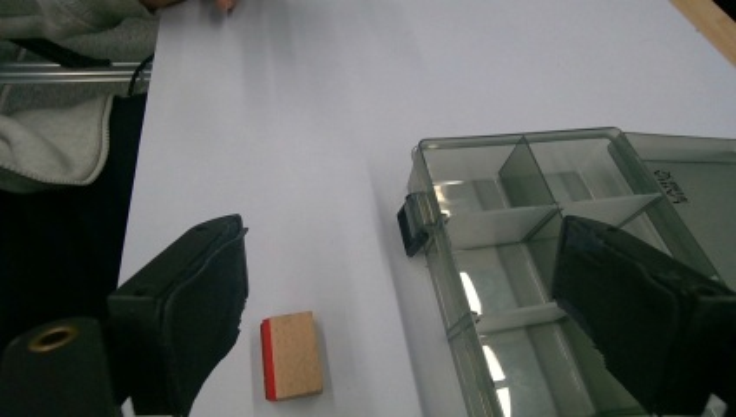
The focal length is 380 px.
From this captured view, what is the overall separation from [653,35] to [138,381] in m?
0.475

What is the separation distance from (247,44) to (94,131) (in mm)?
162

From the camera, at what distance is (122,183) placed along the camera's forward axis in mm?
318

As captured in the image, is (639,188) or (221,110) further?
(221,110)

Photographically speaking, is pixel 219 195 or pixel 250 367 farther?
pixel 219 195

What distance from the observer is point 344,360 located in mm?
184

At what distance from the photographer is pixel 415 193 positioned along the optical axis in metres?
0.198

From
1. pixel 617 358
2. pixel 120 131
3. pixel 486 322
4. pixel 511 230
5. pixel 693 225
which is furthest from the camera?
pixel 120 131

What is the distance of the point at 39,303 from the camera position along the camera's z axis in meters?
0.239

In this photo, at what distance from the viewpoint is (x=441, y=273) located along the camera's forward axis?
0.592 feet

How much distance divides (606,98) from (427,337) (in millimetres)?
254

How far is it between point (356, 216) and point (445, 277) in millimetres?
70

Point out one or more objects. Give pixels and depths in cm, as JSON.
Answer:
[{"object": "box", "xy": [511, 235], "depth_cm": 21.4}, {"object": "grey sleeve", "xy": [52, 131], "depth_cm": 32.2}, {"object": "black latch", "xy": [412, 225], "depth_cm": 20.0}, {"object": "block", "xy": [292, 355], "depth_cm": 16.9}]

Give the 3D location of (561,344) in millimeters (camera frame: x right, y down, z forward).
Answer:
(102, 72, 196)

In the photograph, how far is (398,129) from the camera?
0.871ft

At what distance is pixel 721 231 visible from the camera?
0.779ft

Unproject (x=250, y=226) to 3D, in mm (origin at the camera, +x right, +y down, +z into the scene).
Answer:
(-66, 11, 215)

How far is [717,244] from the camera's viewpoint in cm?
23.2
